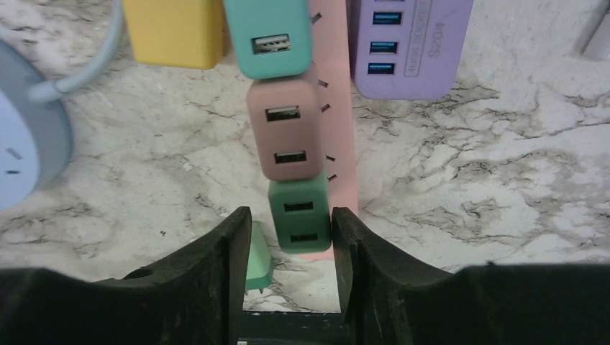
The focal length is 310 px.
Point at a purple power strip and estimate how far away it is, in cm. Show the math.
Location: (407, 32)
Edge pixels: (350, 49), (461, 49)
Span in pixels = 461 − 350 = 111 px
Physical span ≈ 5.1 cm
Distance from the camera = focal length × physical span / span in pixels = 310 × 5.1 / 111 = 14.2 cm
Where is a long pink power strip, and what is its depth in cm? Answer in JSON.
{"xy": [344, 167], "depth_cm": 17.7}
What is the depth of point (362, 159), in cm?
20.6
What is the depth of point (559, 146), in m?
0.200
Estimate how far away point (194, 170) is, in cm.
21.1
